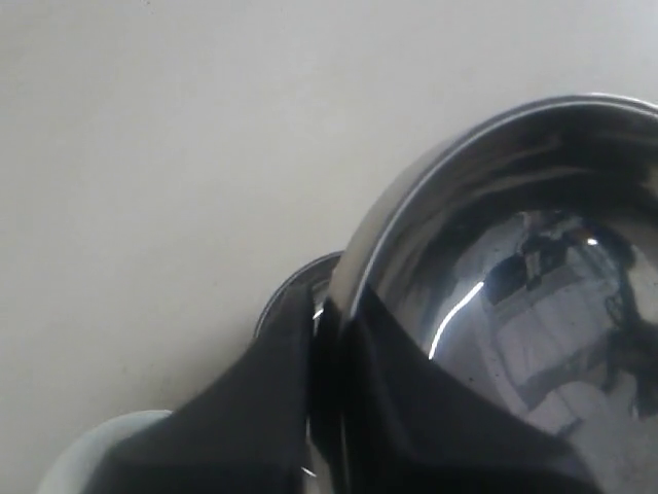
viewer distance to point <43, 353>:
13 inches
camera range to point <33, 303>:
13 inches
Distance (point <316, 236>, point <33, 303>):
8 inches
